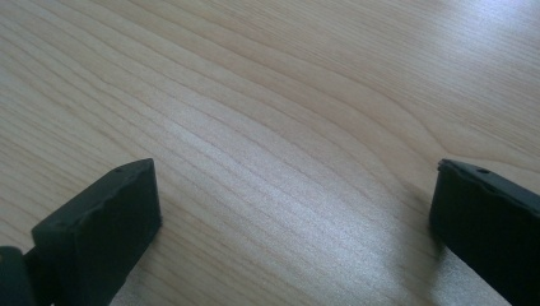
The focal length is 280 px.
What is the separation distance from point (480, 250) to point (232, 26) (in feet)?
0.44

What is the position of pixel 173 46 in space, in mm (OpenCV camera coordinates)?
(-46, -51, 132)

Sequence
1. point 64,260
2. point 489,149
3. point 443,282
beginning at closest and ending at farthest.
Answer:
point 64,260 < point 443,282 < point 489,149

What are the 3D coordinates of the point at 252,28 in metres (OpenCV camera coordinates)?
(-0.008, -0.062, 0.138)

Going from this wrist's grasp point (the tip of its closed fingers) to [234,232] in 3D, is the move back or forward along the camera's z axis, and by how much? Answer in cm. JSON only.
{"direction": "back", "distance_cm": 1.8}

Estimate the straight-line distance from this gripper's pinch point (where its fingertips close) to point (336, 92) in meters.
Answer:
0.04

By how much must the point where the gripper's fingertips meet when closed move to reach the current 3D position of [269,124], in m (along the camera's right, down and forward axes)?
(-0.009, -0.018, 0.001)

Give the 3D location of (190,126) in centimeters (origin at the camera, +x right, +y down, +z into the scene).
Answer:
(-3.2, -1.1, 11.3)

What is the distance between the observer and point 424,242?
9.3 cm

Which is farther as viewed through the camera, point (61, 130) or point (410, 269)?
point (61, 130)

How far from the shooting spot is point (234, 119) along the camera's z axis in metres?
0.11

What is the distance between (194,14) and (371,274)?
143 millimetres

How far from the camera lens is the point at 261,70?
12.6 centimetres

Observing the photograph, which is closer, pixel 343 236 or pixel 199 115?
pixel 343 236

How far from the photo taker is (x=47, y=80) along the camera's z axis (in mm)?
123

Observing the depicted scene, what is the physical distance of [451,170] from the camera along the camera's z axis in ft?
0.25

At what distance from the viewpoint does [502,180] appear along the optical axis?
69 mm

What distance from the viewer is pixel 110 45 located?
5.24 inches

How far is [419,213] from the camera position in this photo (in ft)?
0.32

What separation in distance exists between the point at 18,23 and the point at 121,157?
102 mm

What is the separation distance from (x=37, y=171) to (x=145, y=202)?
6.3 cm

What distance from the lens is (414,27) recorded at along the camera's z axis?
139 millimetres

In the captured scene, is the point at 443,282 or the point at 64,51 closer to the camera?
the point at 443,282

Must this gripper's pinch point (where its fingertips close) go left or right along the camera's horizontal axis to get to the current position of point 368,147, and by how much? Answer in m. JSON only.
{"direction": "right", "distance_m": 0.030}

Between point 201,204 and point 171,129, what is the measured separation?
0.114 ft

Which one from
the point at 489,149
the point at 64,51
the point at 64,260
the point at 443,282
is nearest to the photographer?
the point at 64,260
